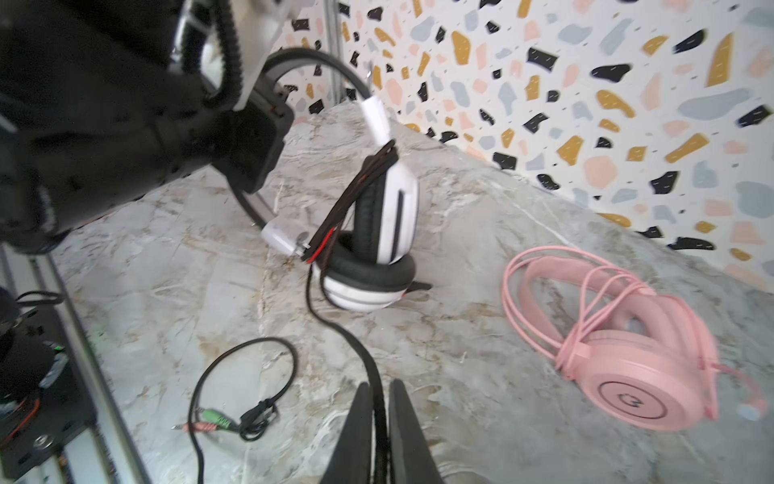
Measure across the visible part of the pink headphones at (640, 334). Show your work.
Actual size ≈ 14.5 cm
Edges: (586, 394), (674, 297)
Size in pixels = √((674 − 586)² + (394 − 297)²) = 131 px
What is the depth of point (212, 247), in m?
0.455
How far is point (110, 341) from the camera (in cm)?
35.5
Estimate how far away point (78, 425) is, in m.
0.291
